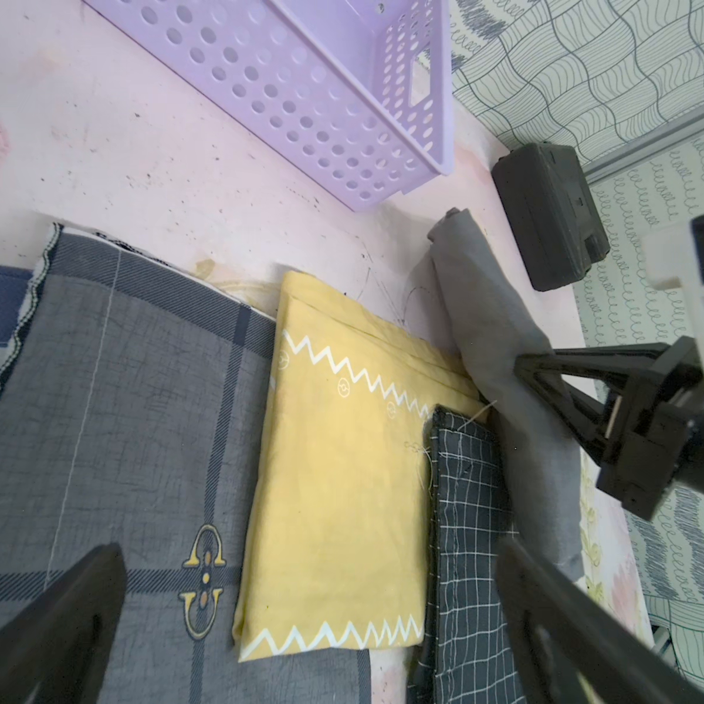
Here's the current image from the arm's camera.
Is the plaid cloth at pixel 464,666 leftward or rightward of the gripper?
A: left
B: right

B

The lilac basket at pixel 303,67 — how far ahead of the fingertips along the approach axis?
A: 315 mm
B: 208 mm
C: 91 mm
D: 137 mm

B

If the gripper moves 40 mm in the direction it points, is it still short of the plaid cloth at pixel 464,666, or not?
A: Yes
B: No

A

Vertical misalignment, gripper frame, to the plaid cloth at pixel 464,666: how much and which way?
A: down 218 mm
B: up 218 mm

A

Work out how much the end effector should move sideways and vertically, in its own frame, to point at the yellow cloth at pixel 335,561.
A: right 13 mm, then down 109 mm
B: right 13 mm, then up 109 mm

A

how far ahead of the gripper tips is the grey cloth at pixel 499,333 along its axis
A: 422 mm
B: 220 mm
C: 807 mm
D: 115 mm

B

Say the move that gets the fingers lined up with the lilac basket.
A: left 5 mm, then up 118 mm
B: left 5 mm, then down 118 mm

A

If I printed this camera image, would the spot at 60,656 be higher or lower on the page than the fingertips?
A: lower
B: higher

A

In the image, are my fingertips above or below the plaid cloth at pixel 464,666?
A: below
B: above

B

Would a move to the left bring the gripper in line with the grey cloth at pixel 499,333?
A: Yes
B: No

B

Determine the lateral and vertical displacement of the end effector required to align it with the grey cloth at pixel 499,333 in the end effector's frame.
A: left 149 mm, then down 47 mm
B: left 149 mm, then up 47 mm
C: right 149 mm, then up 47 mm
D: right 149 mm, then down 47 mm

D

